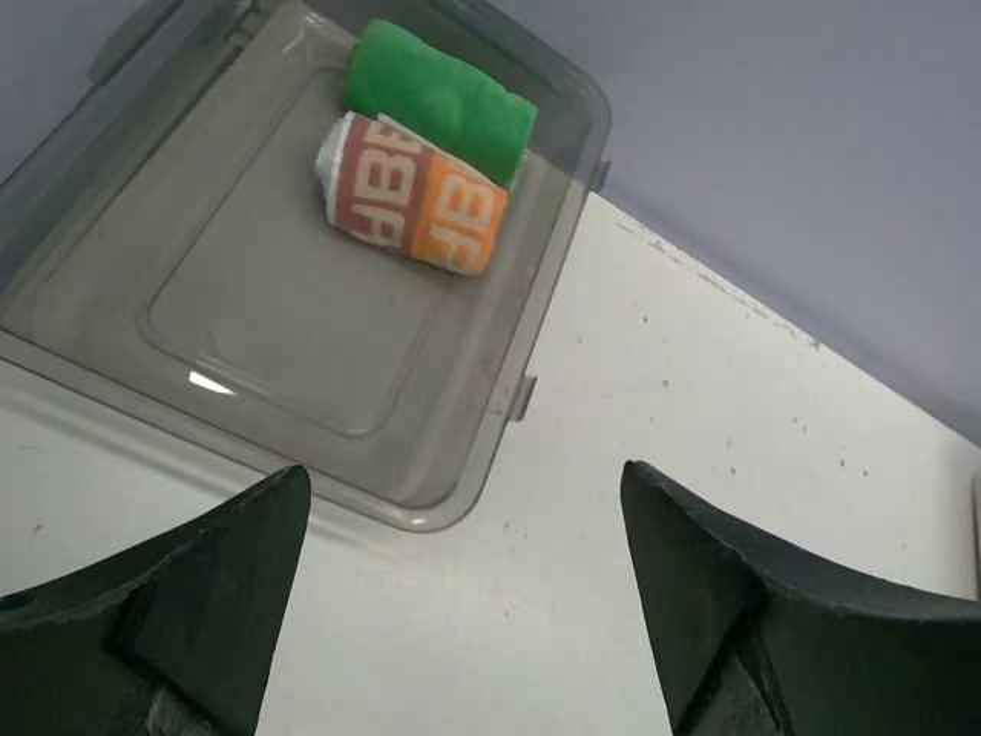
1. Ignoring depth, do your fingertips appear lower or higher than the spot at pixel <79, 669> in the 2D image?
Higher
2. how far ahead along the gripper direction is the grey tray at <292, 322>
23.9 cm
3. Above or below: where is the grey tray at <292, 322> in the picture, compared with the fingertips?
Above
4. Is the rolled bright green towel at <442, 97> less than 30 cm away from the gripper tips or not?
No
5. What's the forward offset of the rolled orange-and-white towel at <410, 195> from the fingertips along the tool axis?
30.7 cm
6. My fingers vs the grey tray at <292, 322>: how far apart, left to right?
Left: 14.3 cm
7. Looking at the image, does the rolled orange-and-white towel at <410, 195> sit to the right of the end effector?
No
